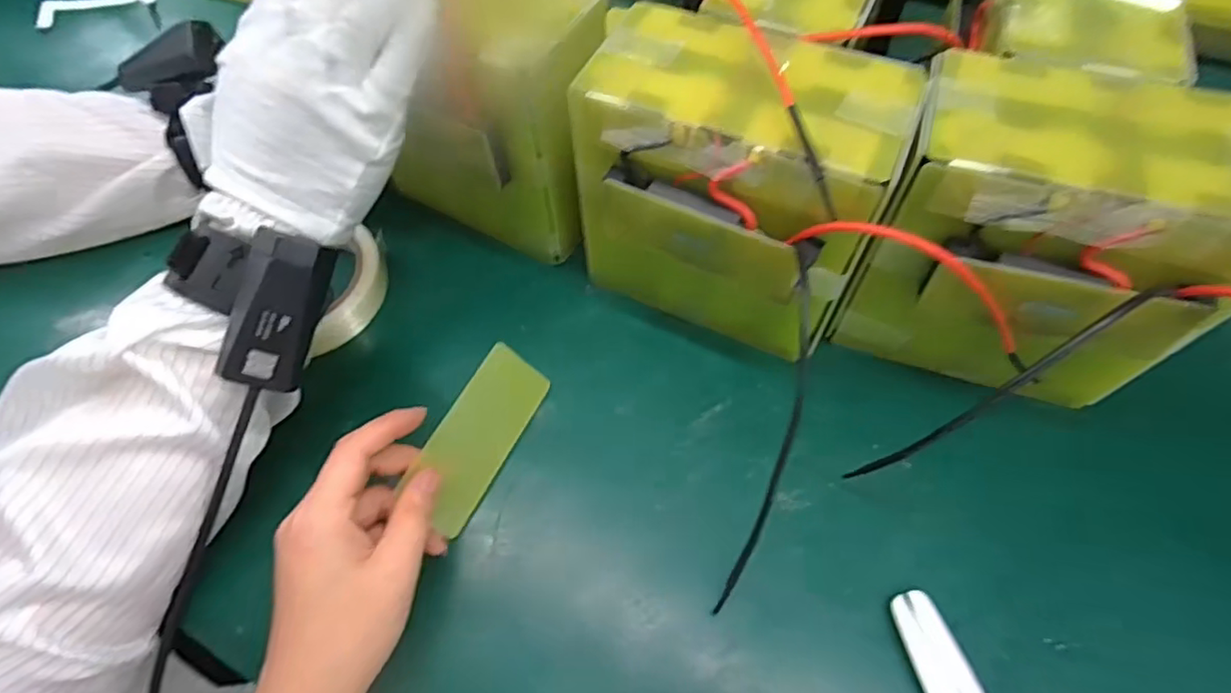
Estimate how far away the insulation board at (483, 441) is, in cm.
31.9
